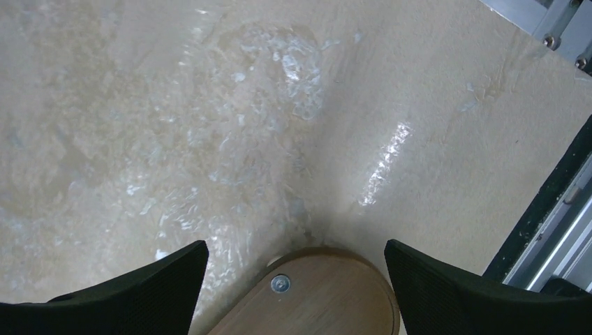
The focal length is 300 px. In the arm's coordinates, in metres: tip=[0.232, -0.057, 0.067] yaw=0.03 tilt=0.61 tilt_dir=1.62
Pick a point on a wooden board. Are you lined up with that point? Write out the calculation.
Wooden board: at (338, 300)
Where the gripper would land if lowered vertically: (297, 214)
Gap right in the image ≈ 0.026 m
Gap up in the image ≈ -0.050 m
Image right, in the arm's axes = (cos(yaw), sin(yaw)) = (cos(0.03), sin(0.03)) = (1.000, 0.030)
Image up, in the arm's axes = (-sin(yaw), cos(yaw)) = (-0.030, 1.000)
Move = gap right × image right + gap up × image up = 0.026 × (1.000, 0.030) + (-0.050) × (-0.030, 1.000) = (0.028, -0.049) m
New position = tip + move = (0.232, -0.057) + (0.028, -0.049) = (0.260, -0.106) m
Length of the move = √(0.028² + (-0.049)²) = 0.056 m
Lined up (within 0.02 m)? 0.056 ≥ 0.02, so no
